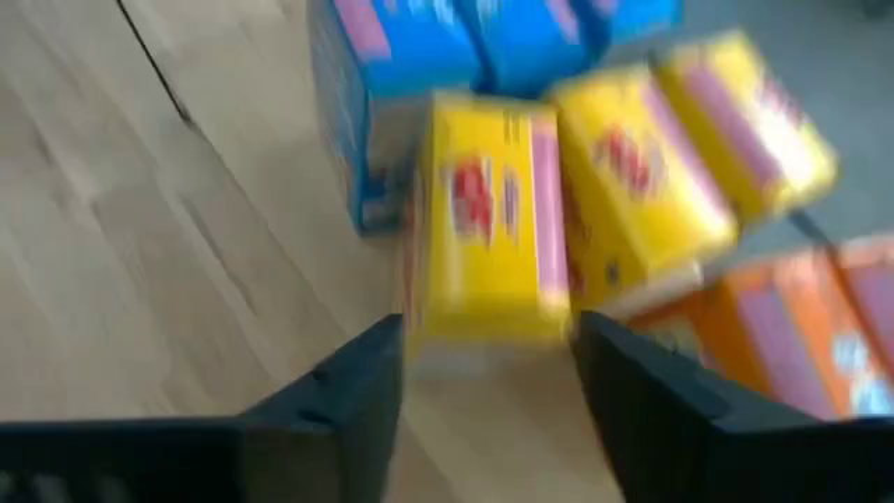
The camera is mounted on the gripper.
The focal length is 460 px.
Q1. Compared with panning right, does panning the camera left carry less or more chance of the yellow box at [650, 222] blocking the middle of the view?
A1. Less.

Q2. The yellow box at [650, 222] would end up on which side, left or right, if the picture were turned through 180°?
A2. Left.

